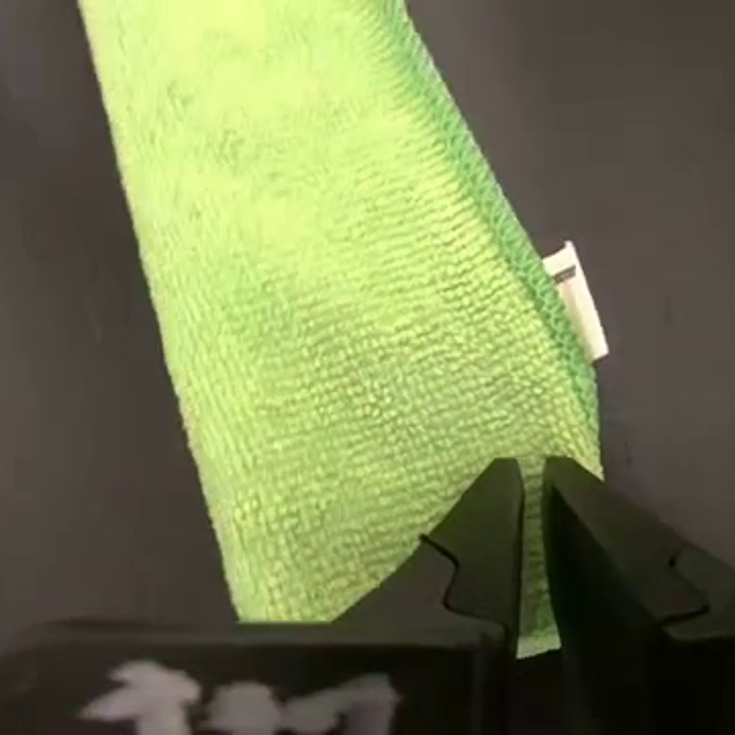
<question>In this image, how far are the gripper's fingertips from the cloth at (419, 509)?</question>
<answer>0.8 inches.</answer>
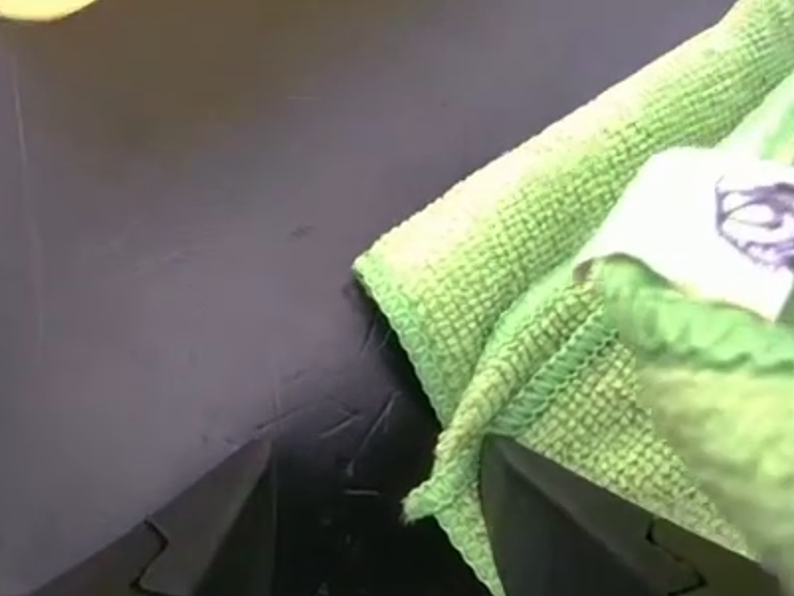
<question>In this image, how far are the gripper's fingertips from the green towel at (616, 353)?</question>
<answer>1.8 inches.</answer>
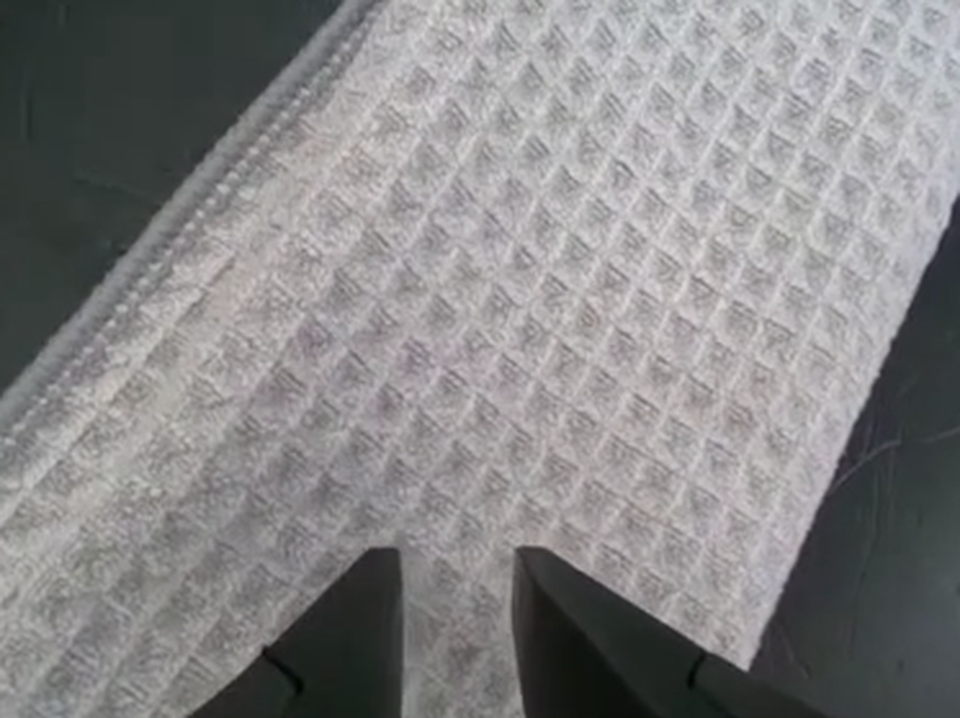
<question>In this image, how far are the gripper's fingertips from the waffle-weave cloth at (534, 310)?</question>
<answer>1.6 inches.</answer>
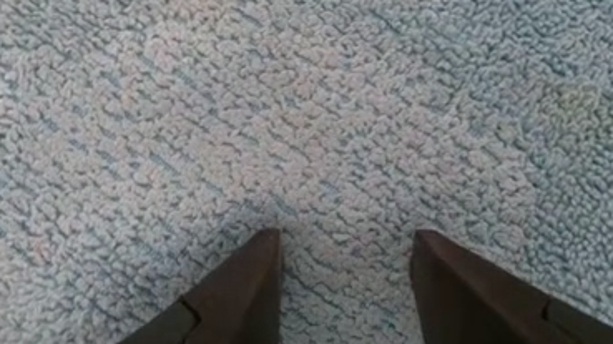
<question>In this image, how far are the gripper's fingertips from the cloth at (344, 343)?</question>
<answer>0.7 inches.</answer>
